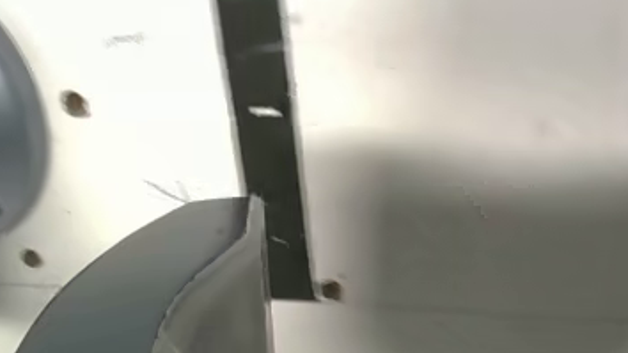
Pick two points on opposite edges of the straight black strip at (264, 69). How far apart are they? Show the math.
Physical span ≈ 1.8 cm
Endpoints: (227, 75), (288, 66)
Span in pixels = √((288 − 227)² + (75 − 66)²) = 62 px
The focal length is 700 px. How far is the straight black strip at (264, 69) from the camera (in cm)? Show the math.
Depth = focal length × physical span ÷ span in pixels = 700 × 1.8 ÷ 62 = 20.3 cm
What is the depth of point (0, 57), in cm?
21.0
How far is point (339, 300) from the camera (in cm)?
23.6
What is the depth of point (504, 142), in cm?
19.2
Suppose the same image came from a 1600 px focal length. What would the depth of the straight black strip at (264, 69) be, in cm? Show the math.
Depth = focal length × physical span ÷ span in pixels = 1600 × 1.8 ÷ 62 = 46.5 cm
